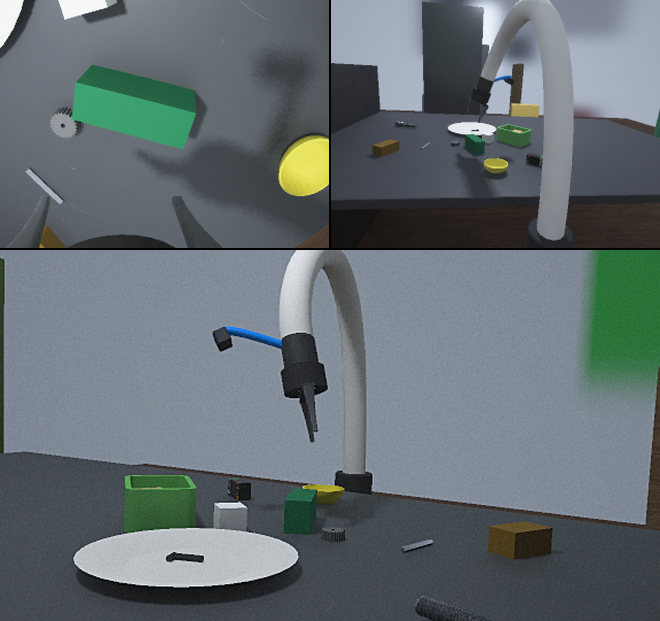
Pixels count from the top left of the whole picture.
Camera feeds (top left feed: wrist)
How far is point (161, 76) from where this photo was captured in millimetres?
296

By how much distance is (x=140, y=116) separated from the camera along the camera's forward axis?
262mm

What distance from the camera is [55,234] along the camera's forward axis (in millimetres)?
449

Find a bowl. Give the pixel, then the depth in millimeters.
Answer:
(309,165), 333 millimeters

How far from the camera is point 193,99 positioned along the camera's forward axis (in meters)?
0.281

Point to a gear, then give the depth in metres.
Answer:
(64, 122), 0.315 metres

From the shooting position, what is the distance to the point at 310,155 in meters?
0.327

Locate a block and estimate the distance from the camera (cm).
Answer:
(135, 106), 25.7 cm

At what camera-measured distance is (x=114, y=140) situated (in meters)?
0.340

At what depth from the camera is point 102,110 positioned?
0.859 feet
